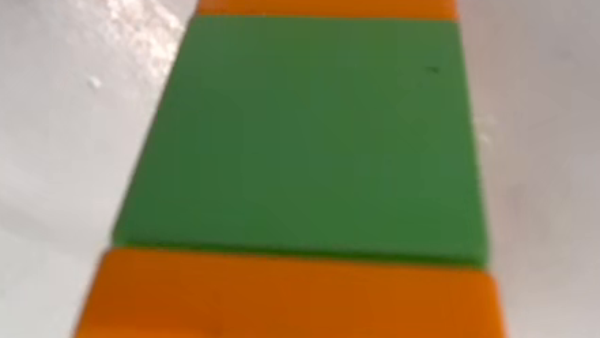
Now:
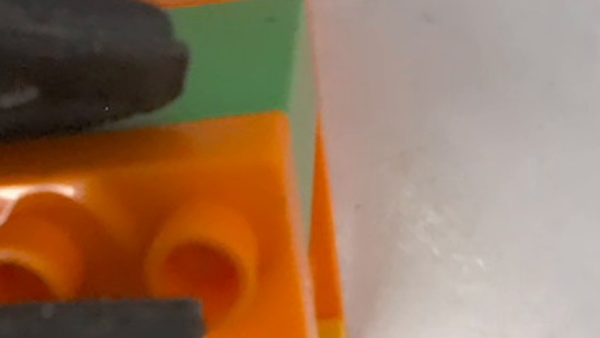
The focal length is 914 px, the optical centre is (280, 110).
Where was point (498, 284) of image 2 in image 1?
[597, 317]
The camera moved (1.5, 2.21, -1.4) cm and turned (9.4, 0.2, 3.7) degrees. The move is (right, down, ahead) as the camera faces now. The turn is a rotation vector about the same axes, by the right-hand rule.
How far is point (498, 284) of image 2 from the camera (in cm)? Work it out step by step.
Match in image 1: (597, 317)
Lens distortion: small, but non-square pixels can throw off triangulation
Estimated depth ≈ 14.5 cm
